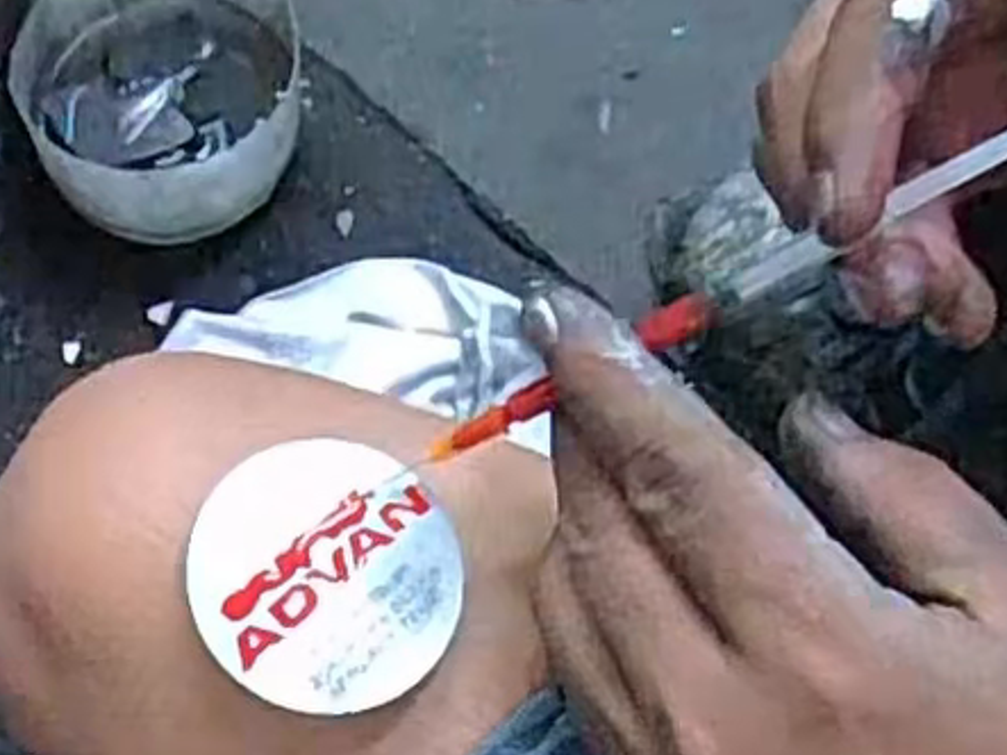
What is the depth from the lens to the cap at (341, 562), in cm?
28.6
